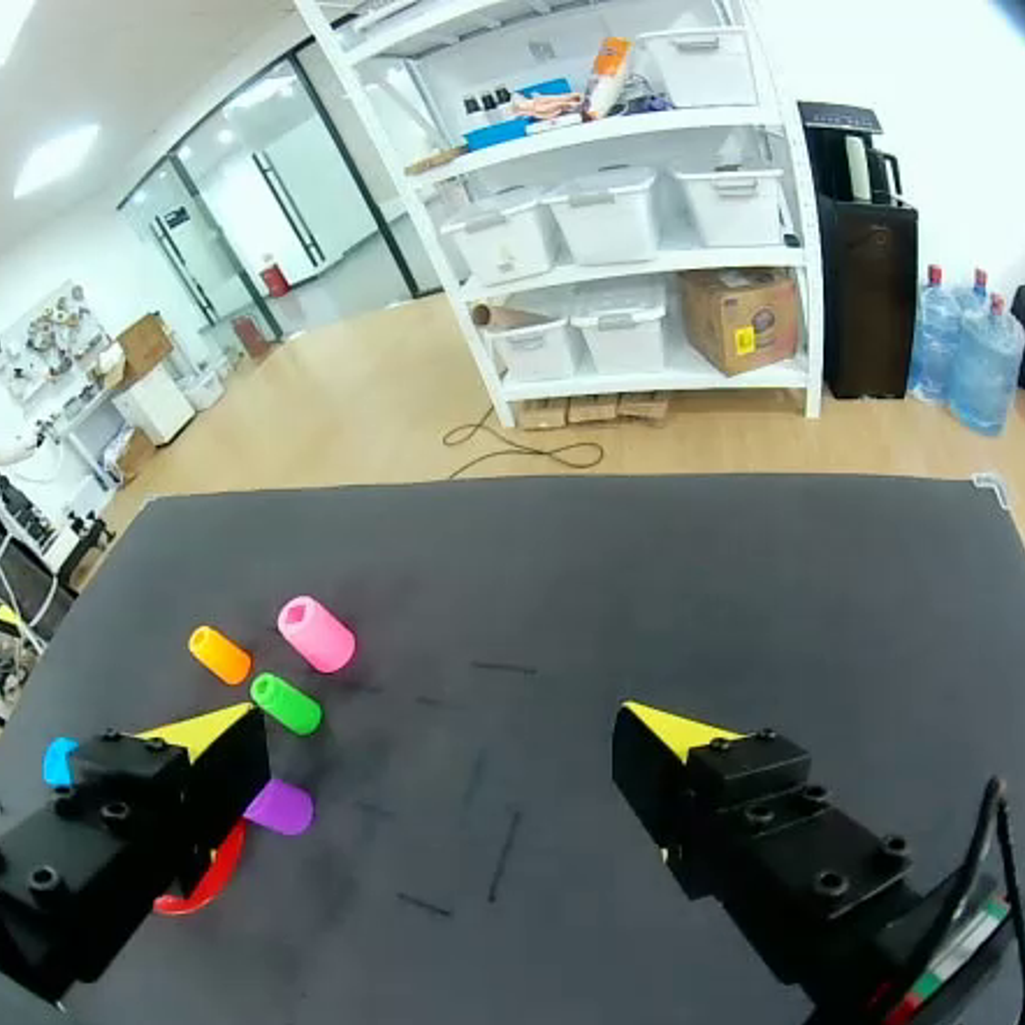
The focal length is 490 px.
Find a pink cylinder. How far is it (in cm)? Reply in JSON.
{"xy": [316, 629], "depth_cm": 34.3}
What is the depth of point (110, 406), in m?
3.656
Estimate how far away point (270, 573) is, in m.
0.487
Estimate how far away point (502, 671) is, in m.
0.315
